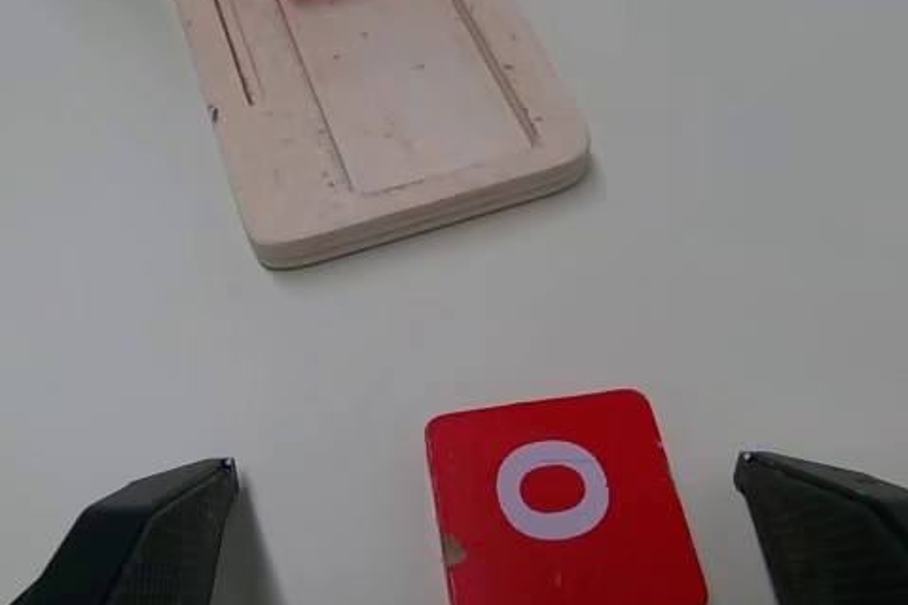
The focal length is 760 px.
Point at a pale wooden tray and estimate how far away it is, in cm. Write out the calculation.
Position in the image: (397, 107)
Endpoints: (213, 118), (528, 25)
Size in the image = sqrt((528 - 213)^2 + (118 - 25)^2) = 328 px
Physical size: about 5.8 cm
Depth = focal length * physical size / size in the image = 760 * 5.8 / 328 = 13.4 cm
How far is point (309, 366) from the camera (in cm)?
11.1
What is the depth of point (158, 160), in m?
0.13
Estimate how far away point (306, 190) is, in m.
0.12
